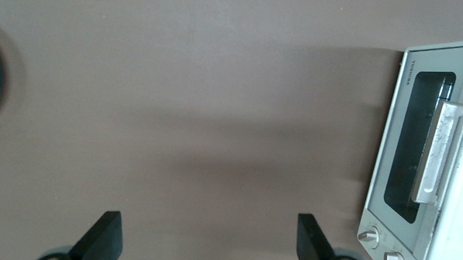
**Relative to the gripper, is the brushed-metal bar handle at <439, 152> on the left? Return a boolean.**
false

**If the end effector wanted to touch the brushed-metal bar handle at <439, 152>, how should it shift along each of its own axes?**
26.9 centimetres to the right, 2.8 centimetres down and 22.0 centimetres forward

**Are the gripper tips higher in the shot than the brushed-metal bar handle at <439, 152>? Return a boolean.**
false

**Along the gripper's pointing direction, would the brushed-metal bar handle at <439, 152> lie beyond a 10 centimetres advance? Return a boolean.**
true

